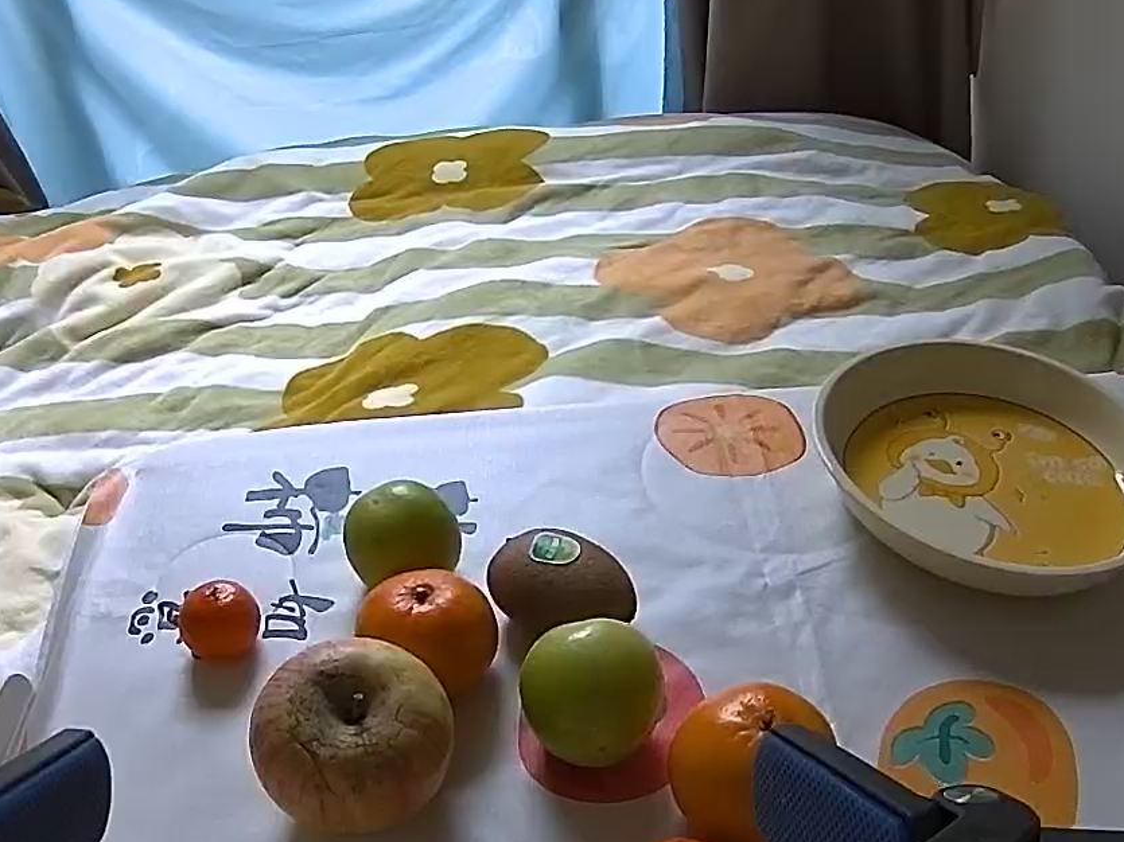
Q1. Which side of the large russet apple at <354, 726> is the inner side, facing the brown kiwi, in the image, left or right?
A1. right

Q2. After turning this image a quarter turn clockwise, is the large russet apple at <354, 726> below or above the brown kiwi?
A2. above

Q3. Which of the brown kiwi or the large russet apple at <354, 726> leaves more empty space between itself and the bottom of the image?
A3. the brown kiwi

